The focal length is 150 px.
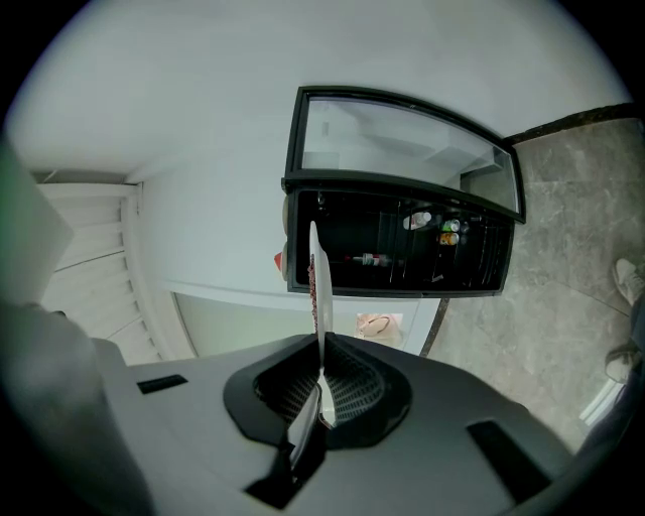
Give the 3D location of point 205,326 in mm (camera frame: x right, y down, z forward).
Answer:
(-1218, 683, 1265)

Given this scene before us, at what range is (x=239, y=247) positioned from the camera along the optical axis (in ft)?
2.944

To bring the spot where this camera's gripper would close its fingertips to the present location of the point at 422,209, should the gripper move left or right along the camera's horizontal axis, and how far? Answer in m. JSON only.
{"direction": "right", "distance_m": 0.410}

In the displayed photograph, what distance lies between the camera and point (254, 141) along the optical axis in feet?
2.344

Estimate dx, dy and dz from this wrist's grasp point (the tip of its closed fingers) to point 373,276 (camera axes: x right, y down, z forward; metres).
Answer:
(0.226, 0.022, 0.544)

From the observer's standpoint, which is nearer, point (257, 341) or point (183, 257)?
point (183, 257)

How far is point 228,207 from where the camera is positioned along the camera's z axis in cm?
83.4

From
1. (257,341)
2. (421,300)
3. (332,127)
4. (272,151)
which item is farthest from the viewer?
(257,341)

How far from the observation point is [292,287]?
52.8 cm

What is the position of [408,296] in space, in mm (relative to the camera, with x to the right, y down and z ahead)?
(312, 136, 510)

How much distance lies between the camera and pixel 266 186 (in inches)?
31.24

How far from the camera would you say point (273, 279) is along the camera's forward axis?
938 mm

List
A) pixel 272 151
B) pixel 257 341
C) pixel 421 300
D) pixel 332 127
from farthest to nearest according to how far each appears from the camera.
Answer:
1. pixel 257 341
2. pixel 421 300
3. pixel 272 151
4. pixel 332 127

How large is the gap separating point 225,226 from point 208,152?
51.8 cm

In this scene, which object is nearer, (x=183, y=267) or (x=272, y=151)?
(x=272, y=151)

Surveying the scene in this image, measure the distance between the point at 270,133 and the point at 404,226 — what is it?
89.3cm

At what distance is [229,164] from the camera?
0.764 meters

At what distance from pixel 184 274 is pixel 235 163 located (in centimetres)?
94.4

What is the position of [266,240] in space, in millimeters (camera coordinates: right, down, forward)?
(-340, -115, 876)

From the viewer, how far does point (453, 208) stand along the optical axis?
447 millimetres

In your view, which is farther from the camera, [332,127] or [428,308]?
[428,308]

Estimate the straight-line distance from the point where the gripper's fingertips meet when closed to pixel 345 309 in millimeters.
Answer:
896

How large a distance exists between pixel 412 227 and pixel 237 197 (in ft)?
3.259

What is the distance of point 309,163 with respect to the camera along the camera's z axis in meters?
0.420

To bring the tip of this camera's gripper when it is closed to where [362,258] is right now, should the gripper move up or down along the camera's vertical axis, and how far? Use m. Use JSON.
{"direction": "up", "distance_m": 0.059}

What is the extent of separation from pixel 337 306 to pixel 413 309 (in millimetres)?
528

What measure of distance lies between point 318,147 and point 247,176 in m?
0.581
